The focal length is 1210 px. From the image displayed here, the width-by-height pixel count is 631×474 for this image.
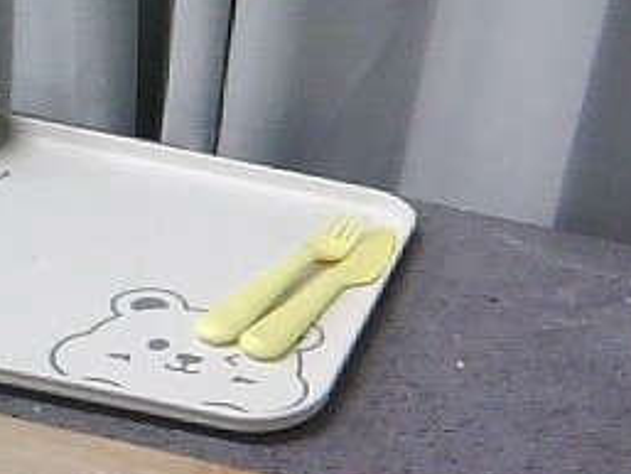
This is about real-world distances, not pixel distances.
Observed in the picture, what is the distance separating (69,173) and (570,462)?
35.9 centimetres

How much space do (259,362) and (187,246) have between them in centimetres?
12.1

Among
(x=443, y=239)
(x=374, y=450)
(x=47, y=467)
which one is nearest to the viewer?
(x=47, y=467)

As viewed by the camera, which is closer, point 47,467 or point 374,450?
point 47,467

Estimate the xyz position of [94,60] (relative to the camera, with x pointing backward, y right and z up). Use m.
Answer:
(-0.803, -0.137, 0.110)

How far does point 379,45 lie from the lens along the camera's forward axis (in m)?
0.787

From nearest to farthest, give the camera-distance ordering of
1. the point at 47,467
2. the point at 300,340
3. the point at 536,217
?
1. the point at 47,467
2. the point at 300,340
3. the point at 536,217

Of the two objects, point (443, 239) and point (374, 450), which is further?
point (443, 239)

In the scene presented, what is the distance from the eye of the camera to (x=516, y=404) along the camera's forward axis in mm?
557

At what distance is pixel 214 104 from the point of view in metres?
0.800

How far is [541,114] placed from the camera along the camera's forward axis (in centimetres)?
75.0

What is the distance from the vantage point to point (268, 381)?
21.53 inches

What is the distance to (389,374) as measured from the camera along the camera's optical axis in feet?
1.876

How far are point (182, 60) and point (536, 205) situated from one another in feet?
0.790

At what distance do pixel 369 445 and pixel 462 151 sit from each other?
31.3 cm

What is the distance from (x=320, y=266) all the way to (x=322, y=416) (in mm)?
134

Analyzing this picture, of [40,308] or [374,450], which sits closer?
[374,450]

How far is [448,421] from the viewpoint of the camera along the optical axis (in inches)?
21.22

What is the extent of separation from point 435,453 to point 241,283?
161mm

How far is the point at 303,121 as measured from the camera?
80.0 centimetres

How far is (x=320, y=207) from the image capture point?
72.9 cm

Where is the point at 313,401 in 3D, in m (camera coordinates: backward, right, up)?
(-0.520, -0.001, -0.070)

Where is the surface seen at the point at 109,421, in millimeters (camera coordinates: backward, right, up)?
(-517, -84, -77)
